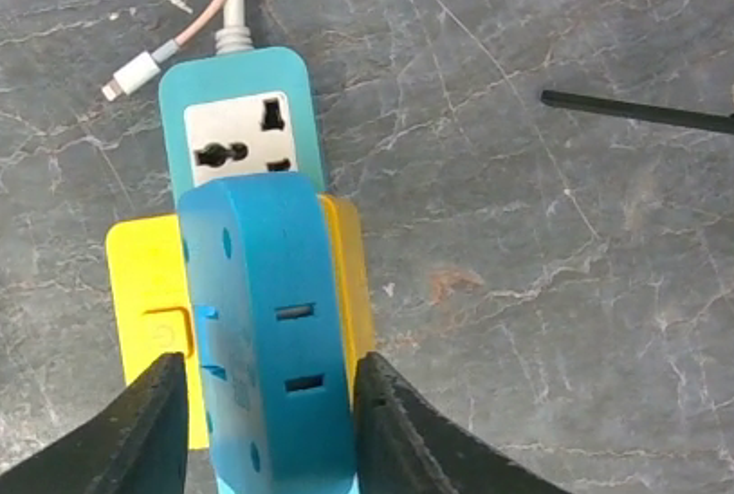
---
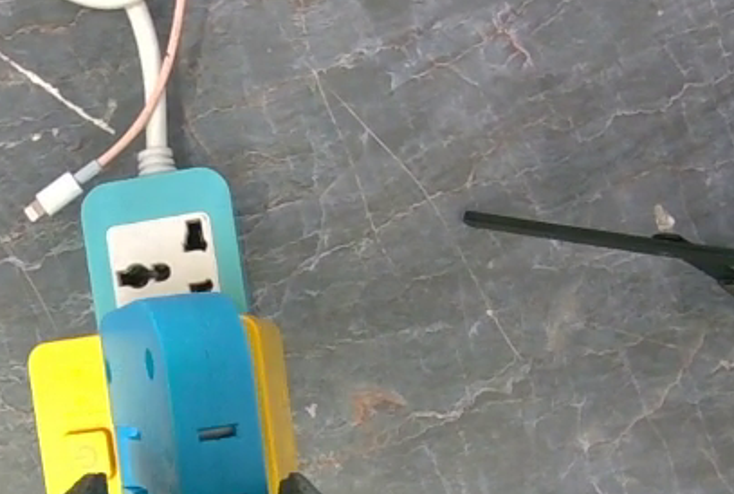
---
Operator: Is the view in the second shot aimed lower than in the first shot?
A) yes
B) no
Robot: B
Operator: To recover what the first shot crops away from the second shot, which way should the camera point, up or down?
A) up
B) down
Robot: A
